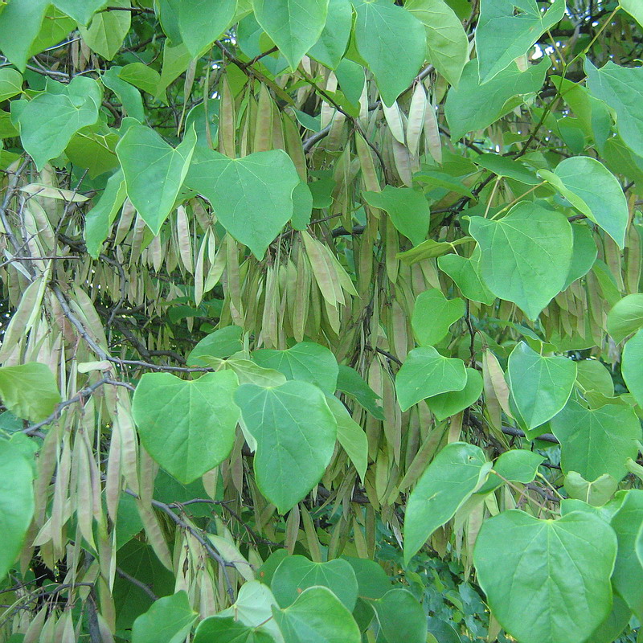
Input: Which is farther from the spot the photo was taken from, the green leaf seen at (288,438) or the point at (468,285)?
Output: the point at (468,285)
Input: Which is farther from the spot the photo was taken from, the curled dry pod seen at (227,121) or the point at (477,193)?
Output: the point at (477,193)
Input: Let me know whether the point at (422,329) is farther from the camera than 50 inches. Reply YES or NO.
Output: NO
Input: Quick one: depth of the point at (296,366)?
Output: around 78.3 centimeters
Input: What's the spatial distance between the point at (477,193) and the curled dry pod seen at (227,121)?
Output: around 30.3 centimeters
